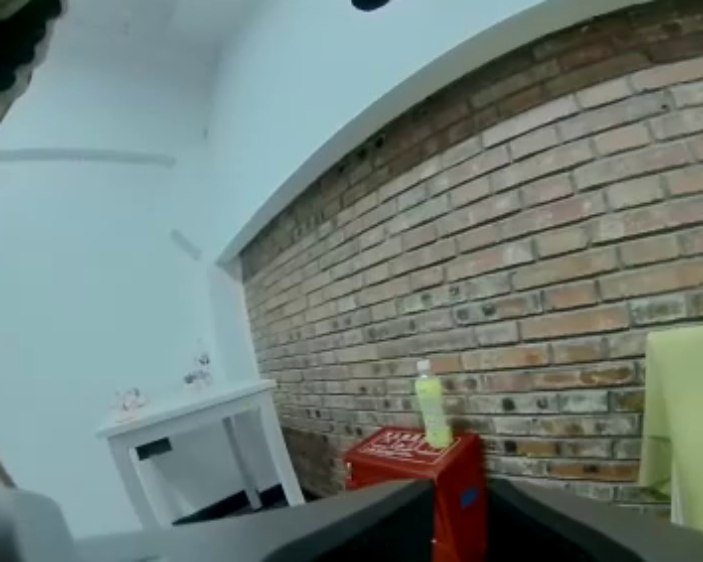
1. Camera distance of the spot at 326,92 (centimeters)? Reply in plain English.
The spot at 326,92 is at a depth of 93.3 centimeters.
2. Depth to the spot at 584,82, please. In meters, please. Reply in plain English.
The spot at 584,82 lies at roughly 0.465 meters from the camera.
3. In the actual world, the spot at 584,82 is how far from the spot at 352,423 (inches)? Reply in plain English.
Taking depth into account, the spot at 584,82 and the spot at 352,423 are 49.3 inches apart.
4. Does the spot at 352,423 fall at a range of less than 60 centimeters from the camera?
No.
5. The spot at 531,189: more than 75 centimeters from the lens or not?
No.
